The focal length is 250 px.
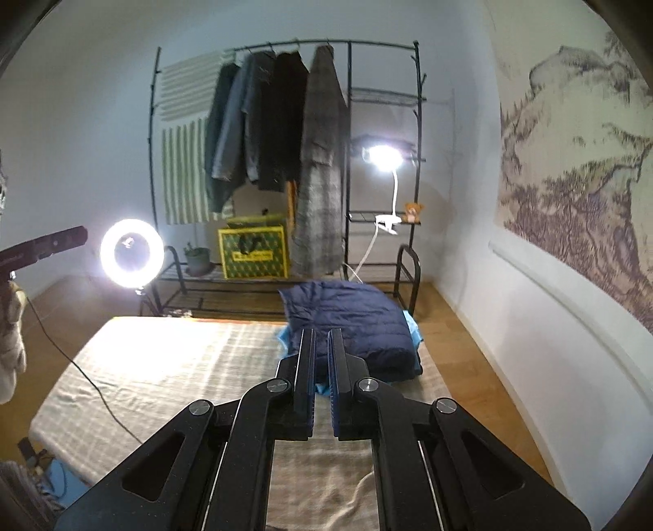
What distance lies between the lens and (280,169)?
898mm

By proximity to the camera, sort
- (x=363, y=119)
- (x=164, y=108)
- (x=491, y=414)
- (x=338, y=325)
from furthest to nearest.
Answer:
(x=363, y=119), (x=164, y=108), (x=491, y=414), (x=338, y=325)

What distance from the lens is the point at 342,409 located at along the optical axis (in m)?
0.071

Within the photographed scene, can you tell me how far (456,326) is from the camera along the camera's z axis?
51.21 inches

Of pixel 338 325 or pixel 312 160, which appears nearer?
pixel 338 325

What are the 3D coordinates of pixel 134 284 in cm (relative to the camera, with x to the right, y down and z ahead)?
(-76.6, 4.9, 82.7)

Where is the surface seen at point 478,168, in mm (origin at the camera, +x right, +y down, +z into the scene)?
(850, -561, 1079)

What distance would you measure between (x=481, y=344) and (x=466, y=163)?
1.017 m

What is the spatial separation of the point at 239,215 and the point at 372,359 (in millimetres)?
1098

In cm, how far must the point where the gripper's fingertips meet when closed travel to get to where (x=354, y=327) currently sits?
45.8

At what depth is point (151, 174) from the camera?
3.643ft

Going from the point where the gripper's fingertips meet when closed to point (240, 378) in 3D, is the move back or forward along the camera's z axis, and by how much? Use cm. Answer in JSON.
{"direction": "forward", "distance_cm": 43.9}

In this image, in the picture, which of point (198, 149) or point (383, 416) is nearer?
point (383, 416)

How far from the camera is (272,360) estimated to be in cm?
64.0

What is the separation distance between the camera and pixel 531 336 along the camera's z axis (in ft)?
2.307

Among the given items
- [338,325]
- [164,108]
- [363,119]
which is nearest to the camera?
[338,325]

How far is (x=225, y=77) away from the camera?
31.00 inches

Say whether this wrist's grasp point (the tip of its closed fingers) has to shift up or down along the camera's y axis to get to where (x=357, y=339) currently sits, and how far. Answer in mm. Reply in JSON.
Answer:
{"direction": "down", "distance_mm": 109}

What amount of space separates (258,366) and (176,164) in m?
1.111

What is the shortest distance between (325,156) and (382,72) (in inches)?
34.40

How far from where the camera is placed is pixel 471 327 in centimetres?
121.3

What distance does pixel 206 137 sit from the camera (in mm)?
858

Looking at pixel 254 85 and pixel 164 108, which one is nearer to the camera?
pixel 254 85

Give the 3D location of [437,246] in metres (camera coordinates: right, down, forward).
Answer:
(0.827, -0.181, 1.644)

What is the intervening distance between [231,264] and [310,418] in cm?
124.8

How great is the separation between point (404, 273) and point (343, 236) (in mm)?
524

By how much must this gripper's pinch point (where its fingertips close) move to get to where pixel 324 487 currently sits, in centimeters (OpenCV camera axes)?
(0.5, 34.2, 19.5)
